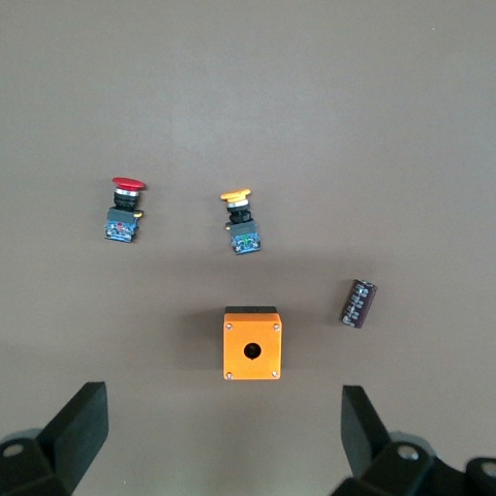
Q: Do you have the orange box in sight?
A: yes
